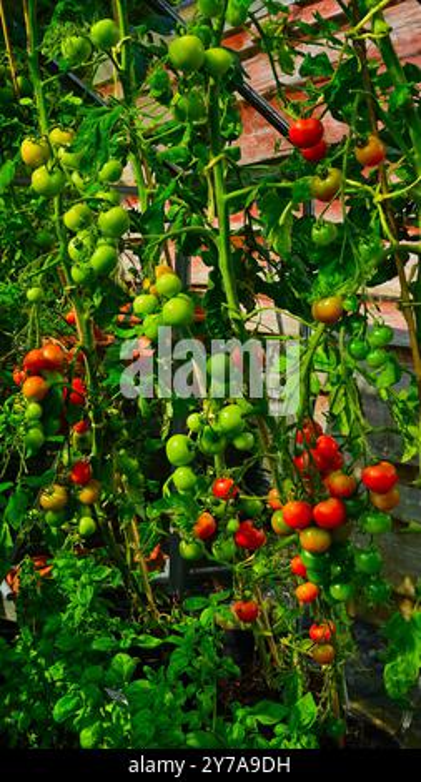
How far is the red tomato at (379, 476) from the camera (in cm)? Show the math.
Edges: (361, 478), (397, 478)
Actual span: about 4.9 cm
Apparent span = 397 - 361 = 36 px
Focal length: about 810 px
Depth = focal length * actual span / apparent span = 810 * 4.9 / 36 = 110.3 cm
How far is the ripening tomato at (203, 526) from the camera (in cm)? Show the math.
Edges: (205, 511), (205, 541)
Actual span: about 5.3 cm
Apparent span = 541 - 511 = 30 px
Depth = focal length * actual span / apparent span = 810 * 5.3 / 30 = 143.1 cm
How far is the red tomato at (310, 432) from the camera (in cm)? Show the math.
Edges: (295, 432), (322, 432)
Actual span: about 3.9 cm
Apparent span = 322 - 295 = 27 px
Depth = focal length * actual span / apparent span = 810 * 3.9 / 27 = 117.0 cm
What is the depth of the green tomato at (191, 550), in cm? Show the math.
Edges: (179, 550), (203, 550)
Actual span: about 4.3 cm
Apparent span = 203 - 179 = 24 px
Depth = focal length * actual span / apparent span = 810 * 4.3 / 24 = 145.1 cm
